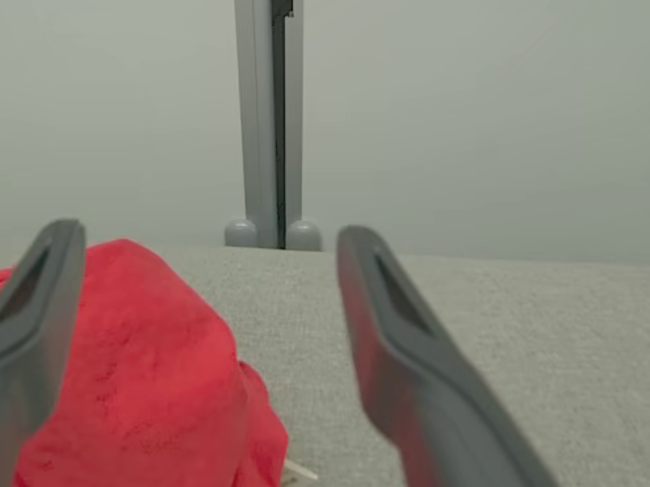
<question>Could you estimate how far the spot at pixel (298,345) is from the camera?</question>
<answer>around 32.7 cm</answer>
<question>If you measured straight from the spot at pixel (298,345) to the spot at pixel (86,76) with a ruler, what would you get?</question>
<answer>around 46.7 cm</answer>
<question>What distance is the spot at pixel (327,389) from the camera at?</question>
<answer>around 29.8 cm</answer>
